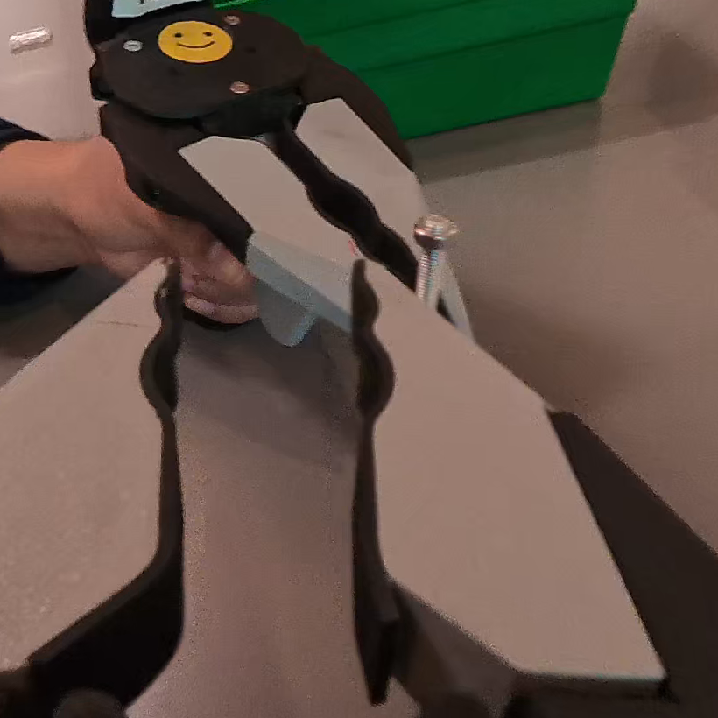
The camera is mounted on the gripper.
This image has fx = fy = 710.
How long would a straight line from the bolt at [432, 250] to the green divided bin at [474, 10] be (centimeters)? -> 22.8 cm
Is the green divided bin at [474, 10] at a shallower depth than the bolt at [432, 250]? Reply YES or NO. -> NO
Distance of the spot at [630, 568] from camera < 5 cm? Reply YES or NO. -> NO
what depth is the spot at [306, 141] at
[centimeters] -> 22.4 cm
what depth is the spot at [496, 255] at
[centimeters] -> 34.3 cm
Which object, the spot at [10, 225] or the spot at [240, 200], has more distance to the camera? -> the spot at [10, 225]
